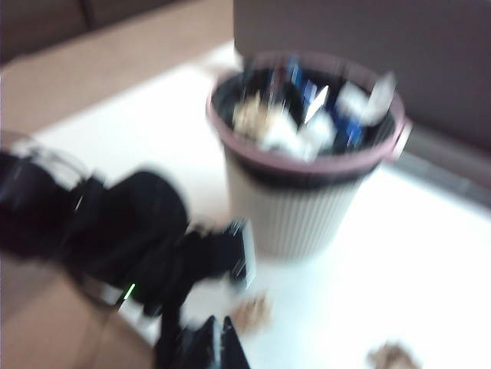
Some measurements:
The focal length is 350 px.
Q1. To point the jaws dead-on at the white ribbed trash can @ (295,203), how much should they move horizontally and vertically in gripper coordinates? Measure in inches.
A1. 2.4 inches to the right, 6.5 inches down.

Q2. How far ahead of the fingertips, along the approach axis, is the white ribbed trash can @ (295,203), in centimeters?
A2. 29.5 centimeters.

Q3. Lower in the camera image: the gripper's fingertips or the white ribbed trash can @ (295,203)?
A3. The gripper's fingertips.

